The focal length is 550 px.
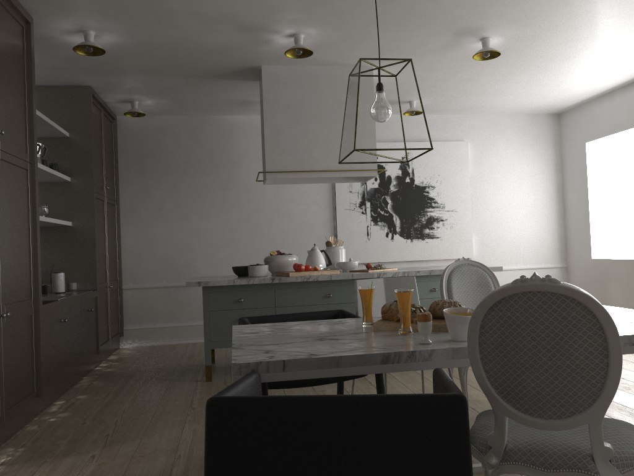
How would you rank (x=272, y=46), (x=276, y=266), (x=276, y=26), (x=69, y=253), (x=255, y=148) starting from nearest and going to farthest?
(x=276, y=26)
(x=272, y=46)
(x=276, y=266)
(x=69, y=253)
(x=255, y=148)

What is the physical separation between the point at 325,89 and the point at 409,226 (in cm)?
221

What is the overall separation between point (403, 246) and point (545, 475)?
4.71 meters

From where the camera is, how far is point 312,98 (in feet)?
14.3

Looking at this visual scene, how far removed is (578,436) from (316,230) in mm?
4595

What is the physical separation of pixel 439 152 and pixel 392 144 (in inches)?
21.6

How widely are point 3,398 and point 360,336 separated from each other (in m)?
1.91

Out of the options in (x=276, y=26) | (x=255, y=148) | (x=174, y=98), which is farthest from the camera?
(x=255, y=148)

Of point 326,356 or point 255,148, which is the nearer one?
point 326,356

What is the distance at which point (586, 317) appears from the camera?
1302mm

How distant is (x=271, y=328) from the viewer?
2.33 m

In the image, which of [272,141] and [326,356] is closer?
[326,356]

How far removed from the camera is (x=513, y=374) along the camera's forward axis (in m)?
1.40

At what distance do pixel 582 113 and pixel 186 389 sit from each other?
5.02m

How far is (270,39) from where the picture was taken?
381cm

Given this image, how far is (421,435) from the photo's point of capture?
114cm

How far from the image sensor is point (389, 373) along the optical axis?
12.9 ft

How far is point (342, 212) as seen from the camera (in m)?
5.96

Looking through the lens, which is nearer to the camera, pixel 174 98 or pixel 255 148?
pixel 174 98

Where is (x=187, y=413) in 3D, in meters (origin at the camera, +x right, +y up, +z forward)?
(-0.75, -1.01, 3.16)

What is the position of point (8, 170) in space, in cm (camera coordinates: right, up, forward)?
(-165, 36, 293)

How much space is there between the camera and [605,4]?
3.45 m

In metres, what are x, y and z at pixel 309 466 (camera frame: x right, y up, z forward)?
(-0.02, -0.48, 1.16)
